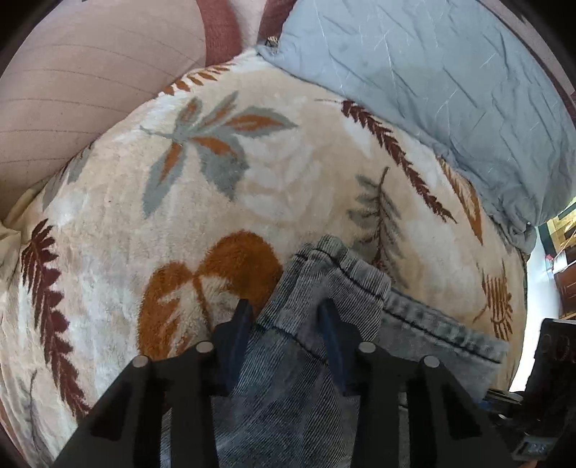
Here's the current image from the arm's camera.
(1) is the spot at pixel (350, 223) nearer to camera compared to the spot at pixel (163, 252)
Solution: no
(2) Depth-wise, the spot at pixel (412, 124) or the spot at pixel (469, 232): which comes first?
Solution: the spot at pixel (469, 232)
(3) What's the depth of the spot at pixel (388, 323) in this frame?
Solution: 0.125 m
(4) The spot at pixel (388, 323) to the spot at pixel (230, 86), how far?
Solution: 0.304 m
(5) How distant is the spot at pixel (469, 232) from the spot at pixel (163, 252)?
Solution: 0.320 m
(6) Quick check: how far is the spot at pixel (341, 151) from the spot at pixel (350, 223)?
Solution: 0.084 m
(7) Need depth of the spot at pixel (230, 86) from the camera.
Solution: 0.223 m
